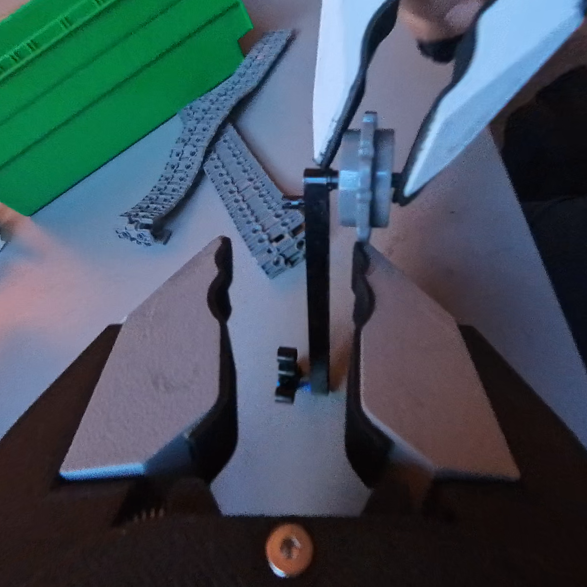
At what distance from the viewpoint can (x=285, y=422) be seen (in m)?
0.186

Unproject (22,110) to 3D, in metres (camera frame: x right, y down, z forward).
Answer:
(-0.224, -0.152, 0.315)

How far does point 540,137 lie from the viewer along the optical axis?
538 millimetres

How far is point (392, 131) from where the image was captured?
113 millimetres

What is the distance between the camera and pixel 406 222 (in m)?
0.216

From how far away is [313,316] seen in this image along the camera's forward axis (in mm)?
147

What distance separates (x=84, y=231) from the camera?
0.333 meters

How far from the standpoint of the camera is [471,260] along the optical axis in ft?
0.628

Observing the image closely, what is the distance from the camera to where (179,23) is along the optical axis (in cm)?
32.3

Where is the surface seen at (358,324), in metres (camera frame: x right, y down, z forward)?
(0.018, 0.008, 0.110)

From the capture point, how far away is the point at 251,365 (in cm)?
20.7

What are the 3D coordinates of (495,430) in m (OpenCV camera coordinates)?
(0.036, 0.024, 0.070)
